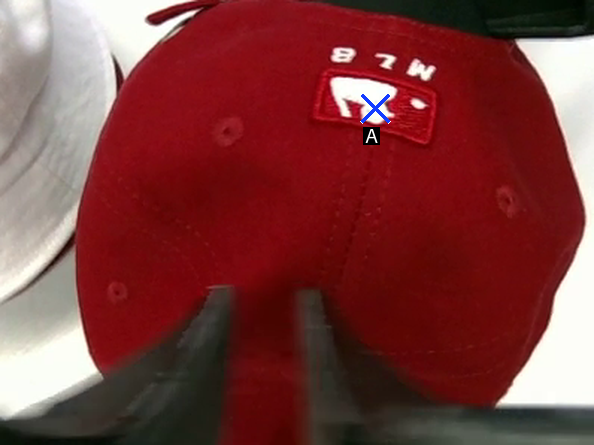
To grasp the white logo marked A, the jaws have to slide right.
